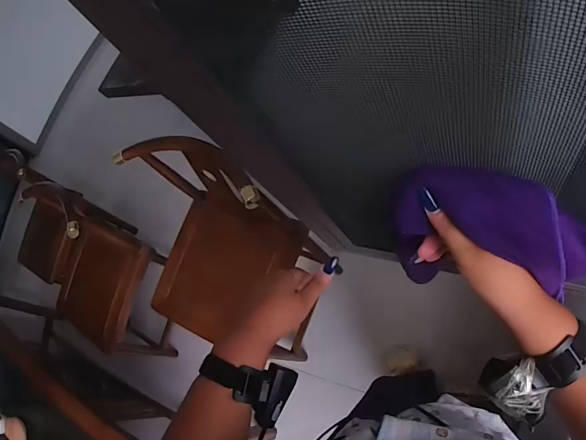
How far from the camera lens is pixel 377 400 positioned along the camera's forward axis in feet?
2.66

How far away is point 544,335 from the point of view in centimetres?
26.1

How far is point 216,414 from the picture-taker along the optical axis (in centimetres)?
34.9

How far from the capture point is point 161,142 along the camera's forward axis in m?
1.04

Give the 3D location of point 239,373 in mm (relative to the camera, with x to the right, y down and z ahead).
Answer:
(-56, 143, 373)

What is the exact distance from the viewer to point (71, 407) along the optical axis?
957mm

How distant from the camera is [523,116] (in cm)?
72.8

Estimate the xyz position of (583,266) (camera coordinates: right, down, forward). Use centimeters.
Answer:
(23.7, 3.3, 27.5)

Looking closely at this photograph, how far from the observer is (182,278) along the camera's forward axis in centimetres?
124.9

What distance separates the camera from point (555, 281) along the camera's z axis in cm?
27.9

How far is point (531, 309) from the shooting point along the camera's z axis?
0.27 metres

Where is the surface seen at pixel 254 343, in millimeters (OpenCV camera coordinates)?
(-42, 122, 401)
